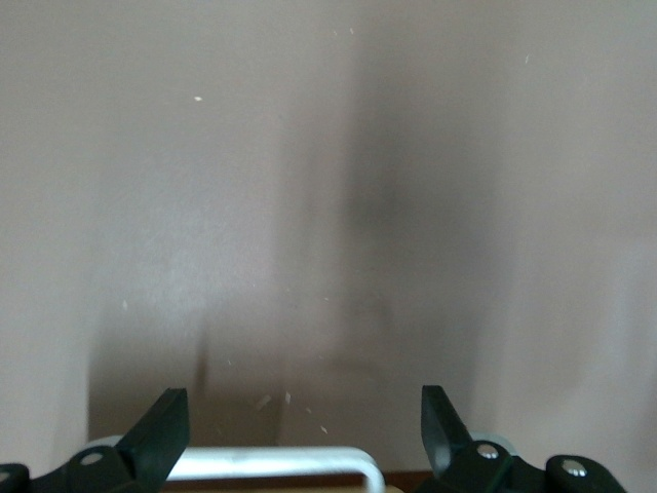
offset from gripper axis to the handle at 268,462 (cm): left 2.6, then down 6.2
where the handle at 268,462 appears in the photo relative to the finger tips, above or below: below
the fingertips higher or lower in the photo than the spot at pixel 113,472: higher
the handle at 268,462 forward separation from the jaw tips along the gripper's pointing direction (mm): 54
